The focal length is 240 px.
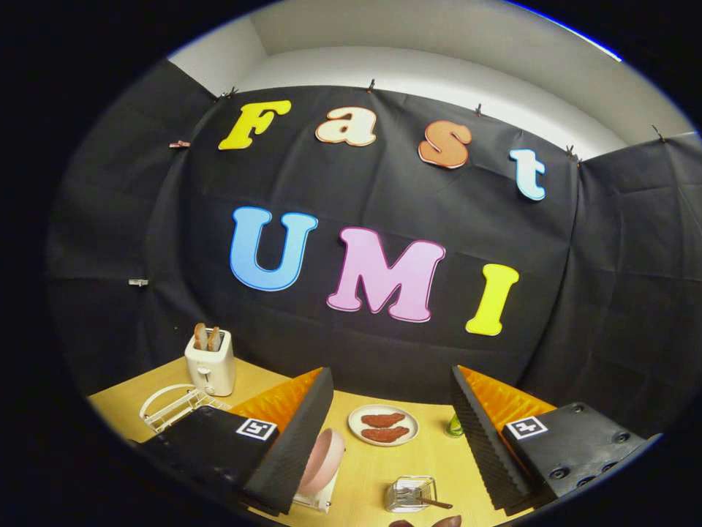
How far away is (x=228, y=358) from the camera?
1.915 ft

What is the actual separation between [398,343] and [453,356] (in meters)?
0.21

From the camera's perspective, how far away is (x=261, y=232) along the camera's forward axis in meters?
0.80

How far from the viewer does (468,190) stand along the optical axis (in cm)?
73.3

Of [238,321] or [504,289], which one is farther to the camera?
[238,321]

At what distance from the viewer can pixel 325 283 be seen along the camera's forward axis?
781mm

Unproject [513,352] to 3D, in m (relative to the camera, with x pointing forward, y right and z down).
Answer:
(0.721, 0.624, 0.405)

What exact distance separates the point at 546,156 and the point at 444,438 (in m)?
1.28

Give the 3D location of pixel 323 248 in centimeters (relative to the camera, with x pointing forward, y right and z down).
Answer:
(78.1, -9.1, -5.6)

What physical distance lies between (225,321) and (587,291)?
1413 millimetres

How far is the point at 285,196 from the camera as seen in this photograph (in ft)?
2.59

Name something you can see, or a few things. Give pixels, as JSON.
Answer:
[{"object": "wooden table", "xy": [368, 468]}, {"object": "pink plate", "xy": [325, 460]}, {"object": "small wire basket", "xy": [410, 493]}, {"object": "small white dish rack", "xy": [315, 499]}]

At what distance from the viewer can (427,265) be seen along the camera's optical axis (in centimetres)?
75.4

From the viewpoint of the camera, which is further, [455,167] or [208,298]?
[208,298]

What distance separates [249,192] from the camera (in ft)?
2.62

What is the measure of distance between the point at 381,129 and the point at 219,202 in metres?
0.68

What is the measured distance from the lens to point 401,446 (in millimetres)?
420
